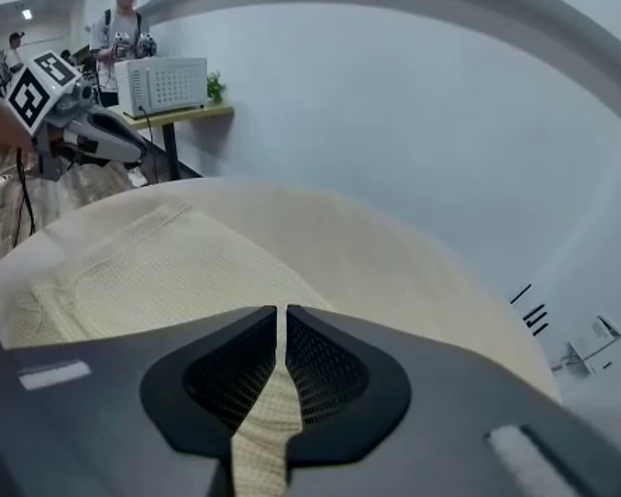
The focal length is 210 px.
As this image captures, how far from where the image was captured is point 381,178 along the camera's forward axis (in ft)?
2.763

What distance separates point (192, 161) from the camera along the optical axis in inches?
63.09

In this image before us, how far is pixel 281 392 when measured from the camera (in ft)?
0.666

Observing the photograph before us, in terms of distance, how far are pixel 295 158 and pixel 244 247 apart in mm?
836

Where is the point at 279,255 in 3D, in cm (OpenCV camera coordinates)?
(-4.9, 1.2, 33.3)

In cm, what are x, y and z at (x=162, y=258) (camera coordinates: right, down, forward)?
(-21.2, 2.3, 26.6)

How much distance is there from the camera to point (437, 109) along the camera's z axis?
1.921 ft

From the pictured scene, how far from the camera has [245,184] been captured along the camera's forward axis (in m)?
0.449

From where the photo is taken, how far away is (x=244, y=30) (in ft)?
2.285

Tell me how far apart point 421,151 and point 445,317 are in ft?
2.069

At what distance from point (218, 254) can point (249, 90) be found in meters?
1.082

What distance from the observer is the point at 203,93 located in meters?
0.882

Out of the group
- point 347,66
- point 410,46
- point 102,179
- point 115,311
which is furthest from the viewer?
point 102,179

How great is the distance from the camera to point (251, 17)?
25.08 inches

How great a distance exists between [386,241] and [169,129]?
1388 mm

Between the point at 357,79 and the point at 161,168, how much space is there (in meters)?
1.982

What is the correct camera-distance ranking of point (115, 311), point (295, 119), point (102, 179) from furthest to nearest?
point (102, 179), point (295, 119), point (115, 311)

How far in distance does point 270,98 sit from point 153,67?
60.7cm

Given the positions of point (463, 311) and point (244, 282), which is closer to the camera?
point (244, 282)

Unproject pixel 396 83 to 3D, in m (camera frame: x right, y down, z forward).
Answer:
(0.333, -0.571, 0.593)

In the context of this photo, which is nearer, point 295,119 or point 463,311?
point 463,311

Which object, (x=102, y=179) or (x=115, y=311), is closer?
(x=115, y=311)

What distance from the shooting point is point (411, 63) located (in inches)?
20.79
